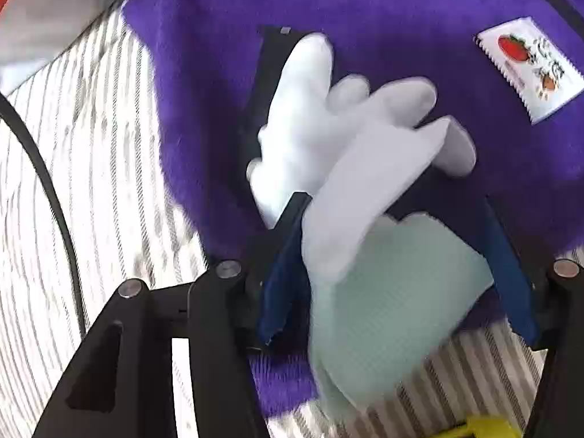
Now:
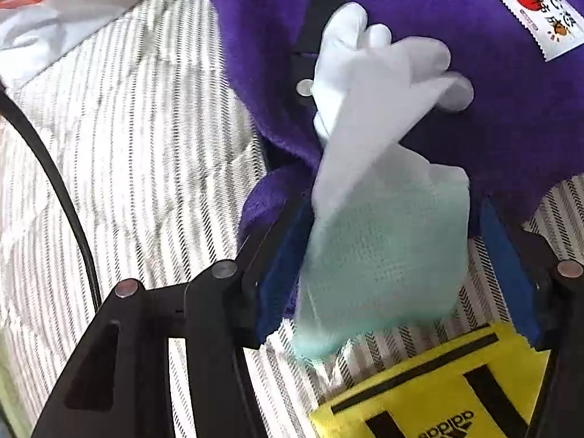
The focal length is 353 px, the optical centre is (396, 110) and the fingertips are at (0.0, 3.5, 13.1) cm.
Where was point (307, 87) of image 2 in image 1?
[255, 171]
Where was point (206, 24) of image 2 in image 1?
[144, 78]
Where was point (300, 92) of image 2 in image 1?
[248, 176]
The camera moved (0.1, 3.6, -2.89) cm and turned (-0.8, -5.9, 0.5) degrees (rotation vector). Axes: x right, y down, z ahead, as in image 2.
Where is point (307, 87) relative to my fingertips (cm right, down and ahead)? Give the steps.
In image 1: (255, 171)
Lens distortion: small
Without the rotation = (255, 171) rotated by (0.8, 5.9, -0.5) degrees = (296, 165)
Disparity in y = 165 - 87 = 78 px
Pixels from centre = 165 - 110 = 55 px
Depth = (focal length × move down - pixels from centre × move ahead) / disparity = (353 × 3.6 - 55 × (-2.89)) / 78 = (1270.8 - (-158.95)) / 78 = 1429.75 / 78 = 18.3 cm
Right of the camera = (x - centre x) × depth / focal length = (307 - 396) × 18.3 / 353 = -4.6 cm
Down from the camera = (y - centre y) × depth / focal length = (87 - 110) × 18.3 / 353 = -1.2 cm
From the fingertips = (right, down, depth) - fingertips = (-4.6, -1.2, 18.3) - (0.0, 3.5, 13.1) = (-4.6, -4.7, 5.2) cm
Would closing now pinch that exact spot? no
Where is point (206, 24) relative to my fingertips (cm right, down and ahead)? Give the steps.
In image 1: (144, 78)
Lens distortion: too large to triangulate
Depth ≈ 20.5 cm
Right of the camera ≈ -12.6 cm
Down from the camera ≈ -5.7 cm
From the fingertips = (right, down, depth) - fingertips = (-12.6, -5.7, 20.5) - (0.0, 3.5, 13.1) = (-12.6, -9.2, 7.4) cm
Would closing now pinch that exact spot? no
